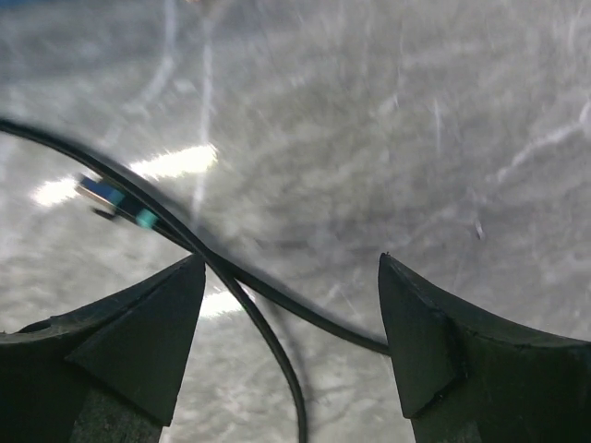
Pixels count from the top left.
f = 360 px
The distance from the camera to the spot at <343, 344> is 209 millimeters.
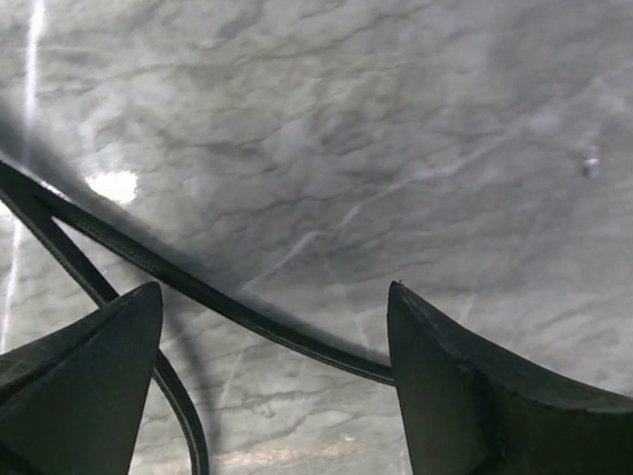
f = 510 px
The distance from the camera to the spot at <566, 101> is 142 millimeters.
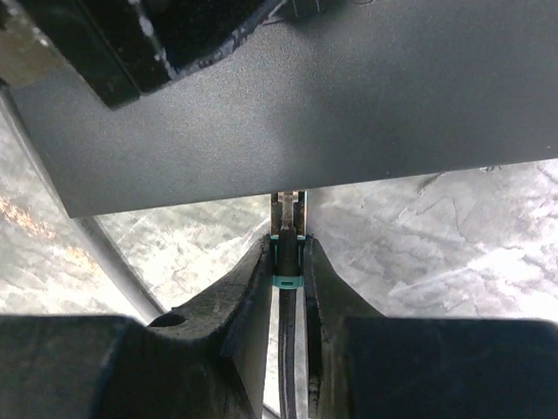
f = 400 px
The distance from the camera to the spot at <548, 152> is 102 millimeters.
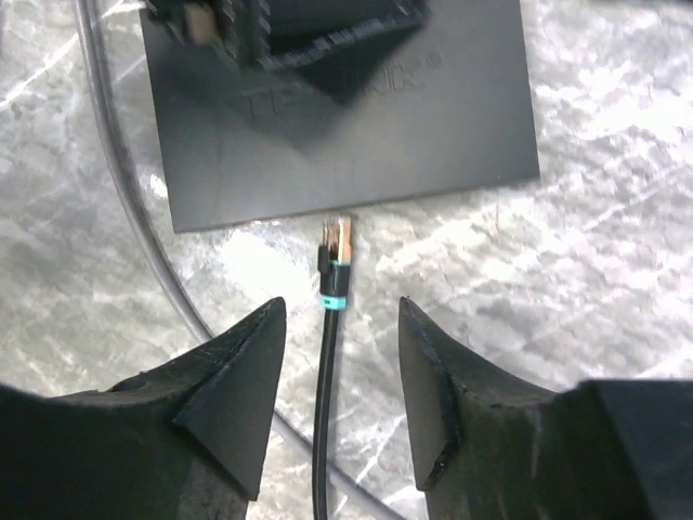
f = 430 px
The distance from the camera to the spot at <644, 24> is 185 millimeters.
